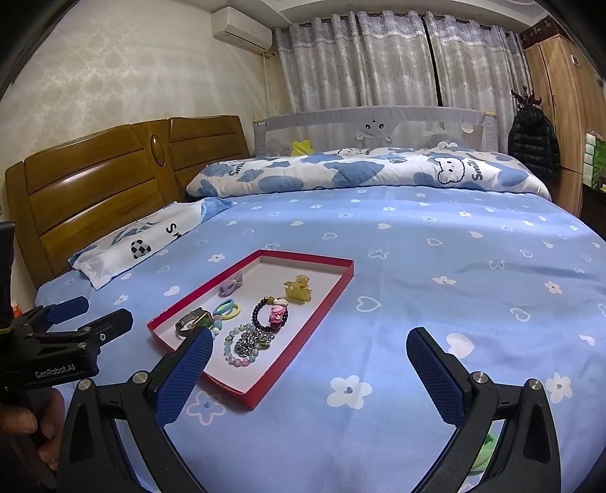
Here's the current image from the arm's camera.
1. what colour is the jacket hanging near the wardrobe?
black
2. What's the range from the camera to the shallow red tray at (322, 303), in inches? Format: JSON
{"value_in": 11.8}
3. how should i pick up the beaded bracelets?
gently, without tugging on the beads
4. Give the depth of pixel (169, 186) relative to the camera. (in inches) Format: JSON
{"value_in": 42.3}
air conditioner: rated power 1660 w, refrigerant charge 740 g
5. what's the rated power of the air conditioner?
1660 w
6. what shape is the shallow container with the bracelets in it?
rectangular
